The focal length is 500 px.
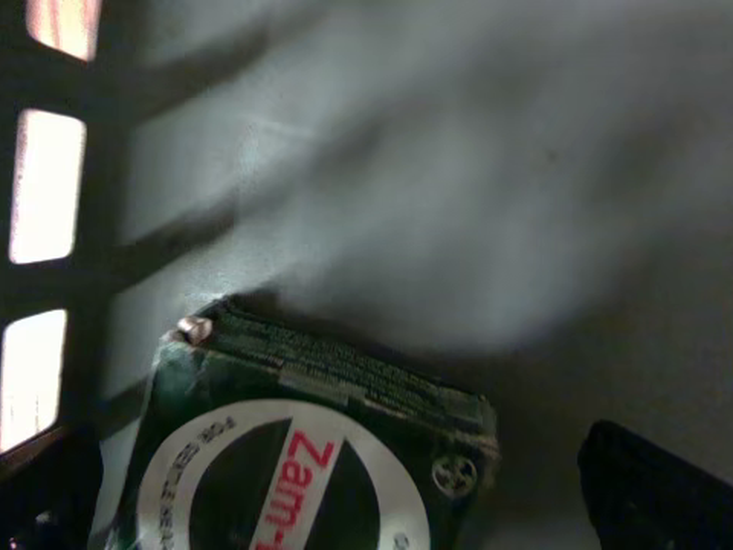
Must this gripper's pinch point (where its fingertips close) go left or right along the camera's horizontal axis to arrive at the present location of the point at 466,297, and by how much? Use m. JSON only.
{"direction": "right", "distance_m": 0.028}

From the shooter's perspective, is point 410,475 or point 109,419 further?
point 109,419

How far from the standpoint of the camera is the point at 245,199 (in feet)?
0.340

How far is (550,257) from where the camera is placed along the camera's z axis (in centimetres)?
10.5

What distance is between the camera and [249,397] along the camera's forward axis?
8.9 centimetres

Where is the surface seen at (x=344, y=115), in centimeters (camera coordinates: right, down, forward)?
(-0.5, -3.2, 10.1)

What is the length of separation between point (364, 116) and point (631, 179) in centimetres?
5.5

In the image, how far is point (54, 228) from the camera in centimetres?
9.8

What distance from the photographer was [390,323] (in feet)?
0.353

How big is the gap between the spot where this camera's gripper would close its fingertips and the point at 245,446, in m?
0.016

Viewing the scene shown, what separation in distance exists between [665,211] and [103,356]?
123mm

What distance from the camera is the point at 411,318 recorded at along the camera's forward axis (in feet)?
0.353

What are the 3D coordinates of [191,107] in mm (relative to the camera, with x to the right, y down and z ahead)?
(-36, -35, 100)

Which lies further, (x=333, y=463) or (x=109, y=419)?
(x=109, y=419)

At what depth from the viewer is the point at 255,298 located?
0.107 m

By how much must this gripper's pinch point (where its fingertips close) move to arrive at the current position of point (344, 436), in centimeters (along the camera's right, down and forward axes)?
(0.3, -0.5, -0.5)

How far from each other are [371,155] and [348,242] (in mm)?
18

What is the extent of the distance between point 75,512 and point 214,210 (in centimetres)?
6.3

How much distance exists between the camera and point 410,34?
3.86 inches

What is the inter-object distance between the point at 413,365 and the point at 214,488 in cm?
4.7

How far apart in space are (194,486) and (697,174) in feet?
0.379

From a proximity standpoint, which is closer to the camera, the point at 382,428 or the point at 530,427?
the point at 382,428

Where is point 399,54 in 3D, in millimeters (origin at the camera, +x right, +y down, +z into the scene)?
(6, -44, 99)

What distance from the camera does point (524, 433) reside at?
0.111 metres
